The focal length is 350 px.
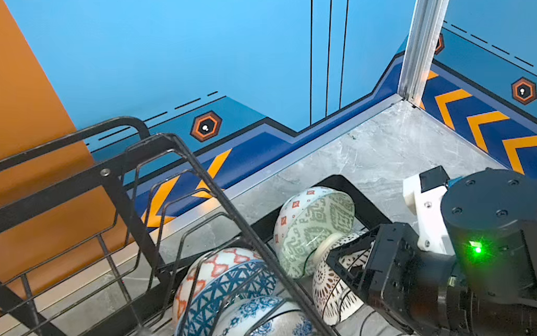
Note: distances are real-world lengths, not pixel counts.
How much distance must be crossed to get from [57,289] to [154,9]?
1.180 ft

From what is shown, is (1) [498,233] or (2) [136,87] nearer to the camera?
(1) [498,233]

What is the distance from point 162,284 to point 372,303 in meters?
0.234

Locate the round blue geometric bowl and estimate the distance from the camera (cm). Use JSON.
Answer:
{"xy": [223, 302], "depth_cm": 35.0}

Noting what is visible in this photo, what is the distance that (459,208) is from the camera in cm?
19.9

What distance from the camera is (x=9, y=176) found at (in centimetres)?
41.9

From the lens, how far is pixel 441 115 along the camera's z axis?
717mm

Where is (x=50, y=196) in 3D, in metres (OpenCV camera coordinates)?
(-0.147, 0.018, 0.281)

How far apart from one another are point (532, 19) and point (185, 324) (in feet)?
2.036

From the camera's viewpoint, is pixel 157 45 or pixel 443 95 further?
pixel 443 95

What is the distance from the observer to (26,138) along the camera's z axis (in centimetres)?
40.5

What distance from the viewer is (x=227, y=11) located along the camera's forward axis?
1.436 feet

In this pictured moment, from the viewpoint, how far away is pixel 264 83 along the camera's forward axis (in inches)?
20.95

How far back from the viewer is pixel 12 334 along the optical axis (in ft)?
1.556

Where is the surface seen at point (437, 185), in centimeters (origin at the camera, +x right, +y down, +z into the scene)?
(16.6, 1.6, 32.0)

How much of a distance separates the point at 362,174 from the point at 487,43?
31.8 cm

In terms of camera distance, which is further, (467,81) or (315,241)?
(467,81)

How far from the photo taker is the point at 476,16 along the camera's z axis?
0.557 metres
